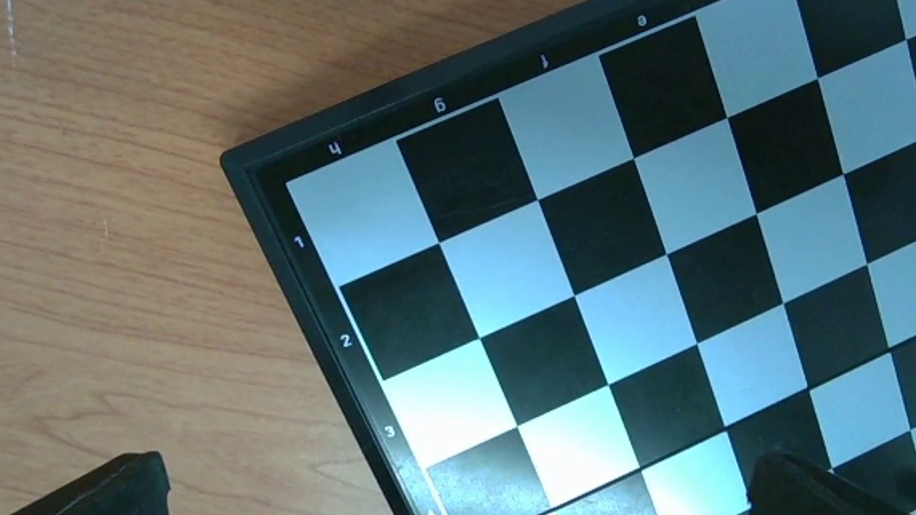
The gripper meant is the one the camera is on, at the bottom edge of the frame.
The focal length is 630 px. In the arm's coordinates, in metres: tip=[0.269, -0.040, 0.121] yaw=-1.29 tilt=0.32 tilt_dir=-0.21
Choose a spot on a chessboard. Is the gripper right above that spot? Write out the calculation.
Chessboard: at (644, 246)
Where the gripper would land: (410, 335)
Offset right in the image ≈ 0.071 m
Offset up in the image ≈ 0.025 m
Image right, in the arm's axes = (cos(yaw), sin(yaw)) = (cos(-1.29), sin(-1.29)) = (0.277, -0.961)
Image up, in the arm's axes = (-sin(yaw), cos(yaw)) = (0.961, 0.277)
Move = offset right × image right + offset up × image up = 0.071 × (0.277, -0.961) + 0.025 × (0.961, 0.277) = (0.044, -0.061) m
New position = tip + move = (0.269, -0.040) + (0.044, -0.061) = (0.313, -0.101) m
Length of the move = √(0.044² + (-0.061)²) = 0.075 m
Lined up (within 0.02 m)? 0.075 ≥ 0.02, so no
